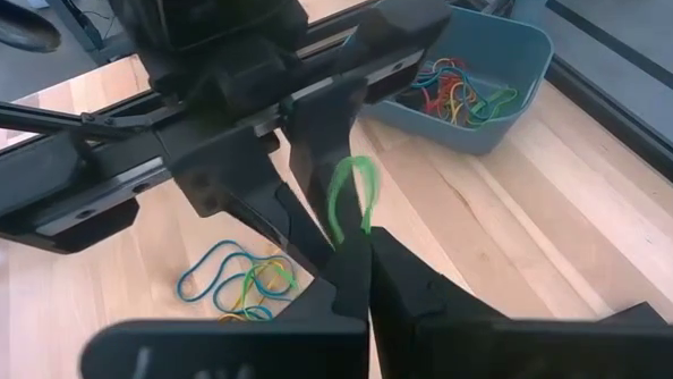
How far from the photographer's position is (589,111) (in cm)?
43.2

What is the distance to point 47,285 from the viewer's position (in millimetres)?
375

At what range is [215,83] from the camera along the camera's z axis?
0.131 meters

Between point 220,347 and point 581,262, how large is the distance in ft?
1.311

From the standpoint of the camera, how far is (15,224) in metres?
0.114

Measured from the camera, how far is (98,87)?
0.523 meters

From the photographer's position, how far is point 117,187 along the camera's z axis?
0.131 metres

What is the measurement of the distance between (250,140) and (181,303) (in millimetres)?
284

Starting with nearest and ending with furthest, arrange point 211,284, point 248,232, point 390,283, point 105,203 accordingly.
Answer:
point 390,283 < point 105,203 < point 211,284 < point 248,232

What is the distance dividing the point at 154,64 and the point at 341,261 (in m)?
0.108

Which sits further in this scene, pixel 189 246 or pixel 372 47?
pixel 189 246

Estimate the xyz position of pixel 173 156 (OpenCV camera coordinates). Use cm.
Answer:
(-5.7, -1.2, 12.7)

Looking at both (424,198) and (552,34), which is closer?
(424,198)

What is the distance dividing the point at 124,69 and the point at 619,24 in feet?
6.029

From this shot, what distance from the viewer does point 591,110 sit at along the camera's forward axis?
43.0 cm

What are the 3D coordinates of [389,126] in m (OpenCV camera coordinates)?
(0.063, -0.076, 0.449)

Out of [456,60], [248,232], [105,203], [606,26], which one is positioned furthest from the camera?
[606,26]

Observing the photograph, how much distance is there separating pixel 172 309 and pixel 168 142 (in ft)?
0.911

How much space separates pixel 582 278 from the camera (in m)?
0.341

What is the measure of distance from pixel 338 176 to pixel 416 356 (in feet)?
0.298

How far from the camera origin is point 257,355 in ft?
0.112

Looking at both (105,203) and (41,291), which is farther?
(41,291)

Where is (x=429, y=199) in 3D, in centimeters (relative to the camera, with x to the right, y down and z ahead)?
(9.9, 1.0, 39.4)
